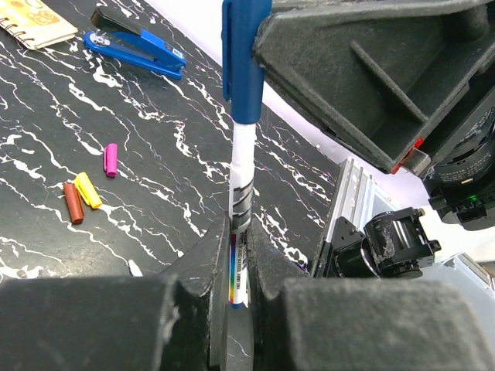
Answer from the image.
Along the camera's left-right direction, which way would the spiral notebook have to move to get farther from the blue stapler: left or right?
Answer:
left
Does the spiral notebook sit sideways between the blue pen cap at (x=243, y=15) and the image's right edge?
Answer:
no
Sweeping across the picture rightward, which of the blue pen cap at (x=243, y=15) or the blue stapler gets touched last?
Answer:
the blue pen cap
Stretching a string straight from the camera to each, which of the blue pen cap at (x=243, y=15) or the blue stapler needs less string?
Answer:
the blue pen cap
